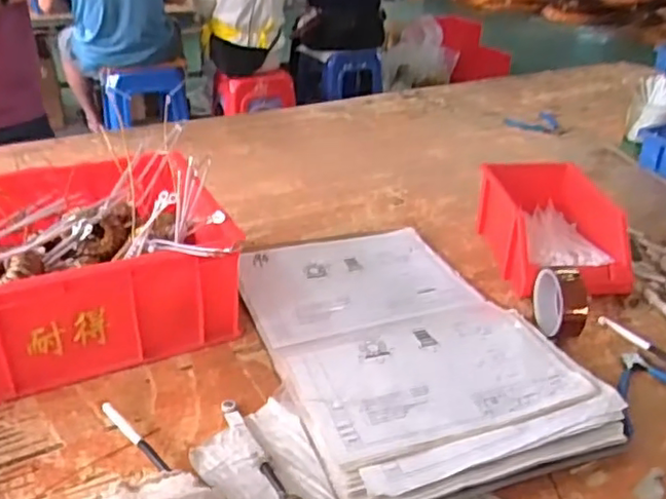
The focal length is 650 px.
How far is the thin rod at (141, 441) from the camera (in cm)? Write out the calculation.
Edges: (102, 403), (167, 471)
Actual size ≈ 9.6 cm
Size in pixels = √((167 - 102)² + (471 - 403)²) = 94 px
Distance from the camera = focal length · actual size / size in pixels = 650 · 9.6 / 94 = 66.4 cm
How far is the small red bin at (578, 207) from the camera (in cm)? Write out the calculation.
Edges: (476, 230), (628, 230)
Actual size ≈ 22.9 cm
Size in pixels = 628 - 476 = 152 px
Distance from the camera = focal length · actual size / size in pixels = 650 · 22.9 / 152 = 97.9 cm
